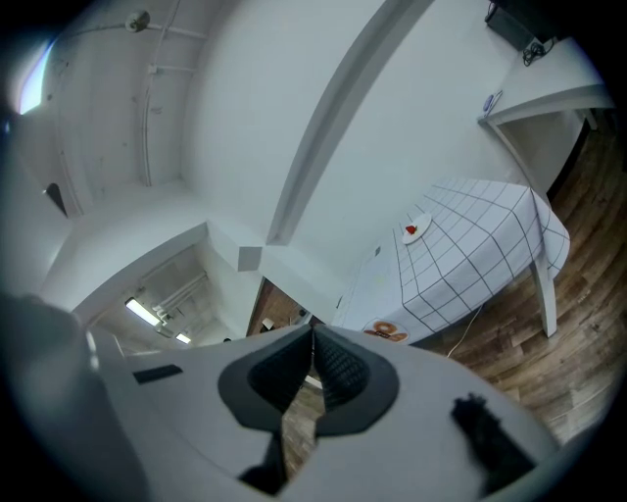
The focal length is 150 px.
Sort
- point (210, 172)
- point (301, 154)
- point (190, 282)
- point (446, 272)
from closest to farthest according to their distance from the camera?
point (446, 272), point (301, 154), point (210, 172), point (190, 282)

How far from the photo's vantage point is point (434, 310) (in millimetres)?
281

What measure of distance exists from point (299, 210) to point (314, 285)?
601mm

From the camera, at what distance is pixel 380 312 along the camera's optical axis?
408 mm

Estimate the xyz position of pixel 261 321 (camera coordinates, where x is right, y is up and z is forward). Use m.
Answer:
(-0.911, -1.262, 2.301)

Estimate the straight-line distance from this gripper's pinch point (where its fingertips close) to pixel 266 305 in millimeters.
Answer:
2091

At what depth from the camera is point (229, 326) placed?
3404 mm

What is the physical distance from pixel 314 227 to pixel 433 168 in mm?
840

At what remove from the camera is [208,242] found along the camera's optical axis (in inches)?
53.81

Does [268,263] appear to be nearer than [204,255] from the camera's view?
Yes

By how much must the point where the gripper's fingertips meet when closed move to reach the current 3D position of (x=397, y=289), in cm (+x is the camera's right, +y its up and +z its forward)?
(26.1, -7.6, 30.2)

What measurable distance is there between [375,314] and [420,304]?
0.530 feet

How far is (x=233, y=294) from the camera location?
7.300 ft

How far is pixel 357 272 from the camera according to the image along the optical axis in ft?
2.901

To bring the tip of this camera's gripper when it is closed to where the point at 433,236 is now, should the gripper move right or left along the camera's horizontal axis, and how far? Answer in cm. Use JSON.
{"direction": "right", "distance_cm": 38.0}

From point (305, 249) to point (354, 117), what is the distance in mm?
988

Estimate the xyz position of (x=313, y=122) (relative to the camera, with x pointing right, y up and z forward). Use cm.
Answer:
(-0.7, 67.0, 65.1)

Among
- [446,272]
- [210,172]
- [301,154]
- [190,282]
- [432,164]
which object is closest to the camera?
[446,272]

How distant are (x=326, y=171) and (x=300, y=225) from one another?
459 millimetres

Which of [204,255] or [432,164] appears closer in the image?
[432,164]

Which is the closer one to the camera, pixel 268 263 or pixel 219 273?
pixel 268 263

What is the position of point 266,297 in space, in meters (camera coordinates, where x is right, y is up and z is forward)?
(-0.622, -0.659, 1.839)

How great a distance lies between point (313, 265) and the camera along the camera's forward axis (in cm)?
127.0

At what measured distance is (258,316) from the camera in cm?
224.6

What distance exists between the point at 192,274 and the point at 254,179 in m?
2.651

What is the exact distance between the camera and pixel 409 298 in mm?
331

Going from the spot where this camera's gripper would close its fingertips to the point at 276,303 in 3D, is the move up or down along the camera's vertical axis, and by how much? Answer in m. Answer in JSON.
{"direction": "down", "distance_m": 0.665}
